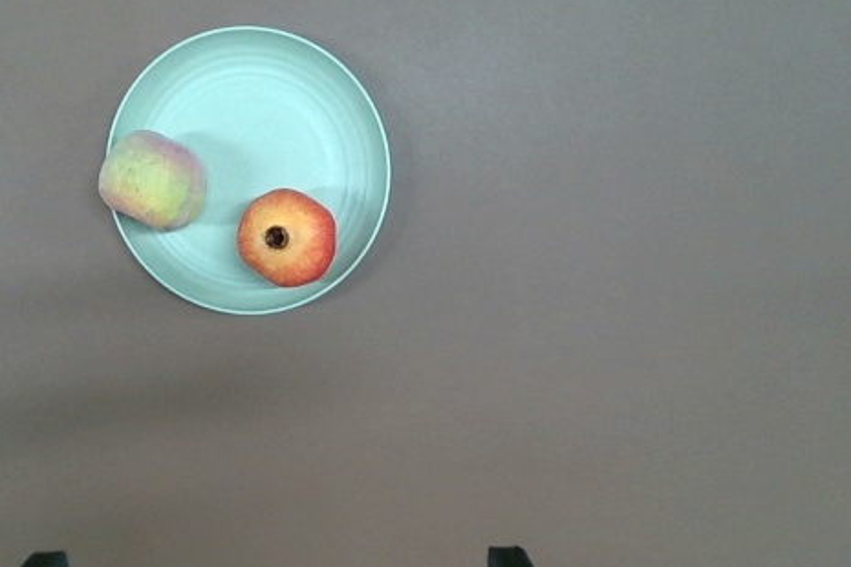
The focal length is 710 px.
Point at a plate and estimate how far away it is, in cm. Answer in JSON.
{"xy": [275, 116], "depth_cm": 56.5}
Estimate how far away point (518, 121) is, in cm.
57.4
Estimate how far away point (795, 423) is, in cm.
62.7
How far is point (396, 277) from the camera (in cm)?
59.6
